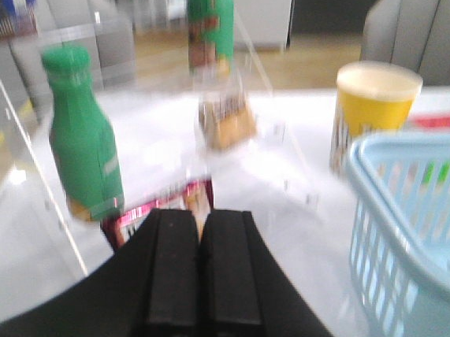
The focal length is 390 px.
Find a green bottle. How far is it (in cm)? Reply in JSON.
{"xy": [83, 138], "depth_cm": 38.5}
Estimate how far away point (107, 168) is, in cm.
41.4
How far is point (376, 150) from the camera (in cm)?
44.0
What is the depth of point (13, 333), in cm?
6.1
